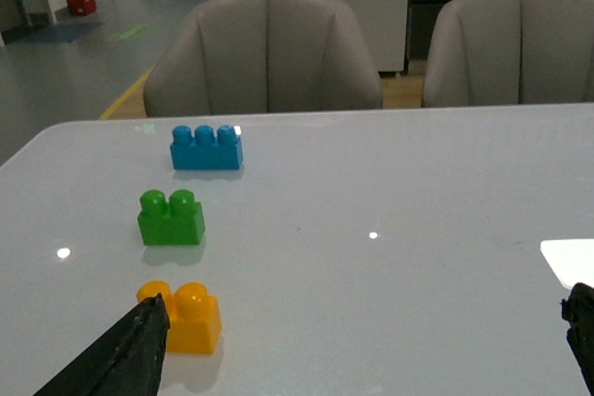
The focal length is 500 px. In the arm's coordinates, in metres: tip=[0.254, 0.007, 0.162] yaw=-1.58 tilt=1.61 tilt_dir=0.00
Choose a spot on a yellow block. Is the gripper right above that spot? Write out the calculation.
Yellow block: pixel (185, 321)
Where the gripper would land: below the image
Gap right in the image ≈ -0.104 m
Gap up in the image ≈ 0.222 m
Image right, in the arm's axes = (cos(yaw), sin(yaw)) = (cos(-1.58), sin(-1.58)) = (-0.009, -1.000)
Image up, in the arm's axes = (-sin(yaw), cos(yaw)) = (1.000, -0.009)
Move = gap right × image right + gap up × image up = -0.104 × (-0.009, -1.000) + 0.222 × (1.000, -0.009) = (0.223, 0.102) m
New position = tip + move = (0.254, 0.007) + (0.223, 0.102) = (0.477, 0.109) m
Distance to move = √(0.223² + 0.102²) = 0.245 m
Lined up (within 0.02 m)? 0.245 ≥ 0.02, so no
